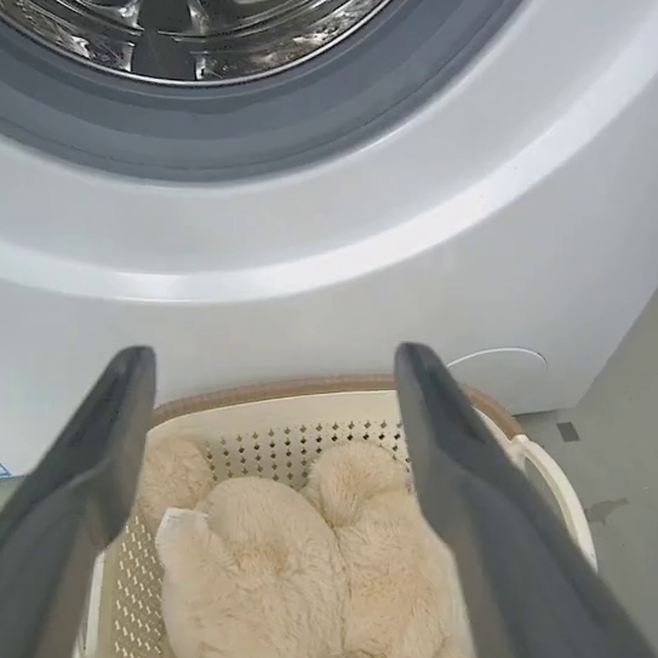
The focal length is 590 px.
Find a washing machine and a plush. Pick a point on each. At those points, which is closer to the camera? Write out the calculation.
Washing machine: pixel (265, 139), depth ≈ 32.0 cm
Plush: pixel (249, 549), depth ≈ 36.8 cm
Compare the depths: 32.0 < 36.8
Closer to the camera: washing machine
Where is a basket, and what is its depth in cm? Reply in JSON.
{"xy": [265, 428], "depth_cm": 46.4}
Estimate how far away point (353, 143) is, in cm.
32.6
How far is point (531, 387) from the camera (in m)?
0.51
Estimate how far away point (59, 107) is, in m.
0.30
